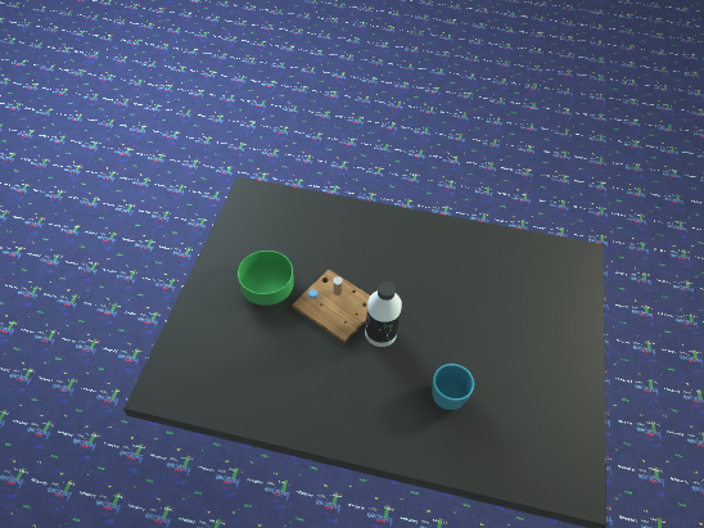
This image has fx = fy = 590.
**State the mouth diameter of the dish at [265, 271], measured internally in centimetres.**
10.3

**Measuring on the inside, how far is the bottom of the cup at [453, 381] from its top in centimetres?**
4.8

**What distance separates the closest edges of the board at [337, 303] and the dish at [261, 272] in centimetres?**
2.4

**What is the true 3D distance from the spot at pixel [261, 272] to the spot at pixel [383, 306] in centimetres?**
30.2

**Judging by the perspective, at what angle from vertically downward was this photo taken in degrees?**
38

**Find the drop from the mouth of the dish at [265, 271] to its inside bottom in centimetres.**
3.6

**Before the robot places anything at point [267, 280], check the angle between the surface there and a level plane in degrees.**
0

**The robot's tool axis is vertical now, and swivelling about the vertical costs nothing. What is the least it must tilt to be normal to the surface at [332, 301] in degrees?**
2

